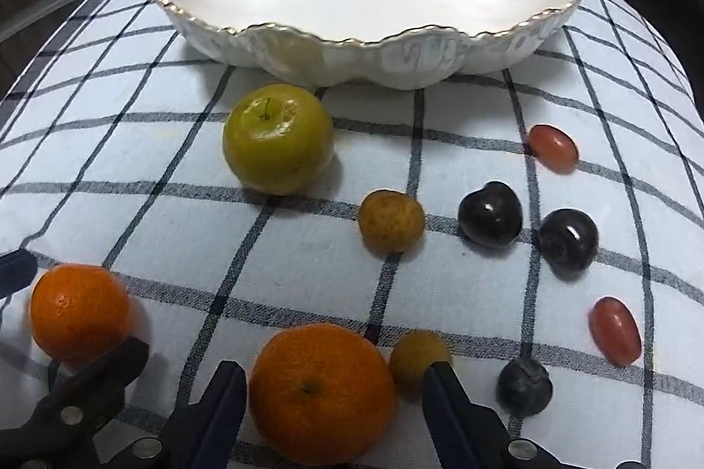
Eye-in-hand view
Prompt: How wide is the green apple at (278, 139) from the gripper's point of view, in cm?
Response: 4.6 cm, roughly.

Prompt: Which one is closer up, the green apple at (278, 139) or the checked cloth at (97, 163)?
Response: The green apple is the nearer one.

